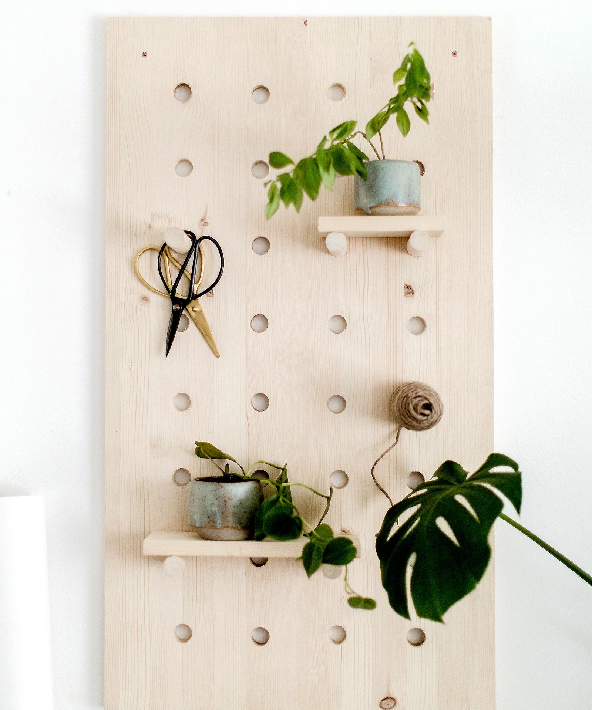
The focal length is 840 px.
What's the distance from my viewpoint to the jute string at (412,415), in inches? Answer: It's about 46.8 in away.
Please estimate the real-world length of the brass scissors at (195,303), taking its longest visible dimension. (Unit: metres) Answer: That's around 0.197 m.
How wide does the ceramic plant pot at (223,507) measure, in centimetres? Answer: Around 10.0 cm, I'd say.
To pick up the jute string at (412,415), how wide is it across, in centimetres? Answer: Looks like 6.9 cm.
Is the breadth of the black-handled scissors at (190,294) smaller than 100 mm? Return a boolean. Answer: True
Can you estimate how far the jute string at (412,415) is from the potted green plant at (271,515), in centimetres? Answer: I'd say 24.2 cm.
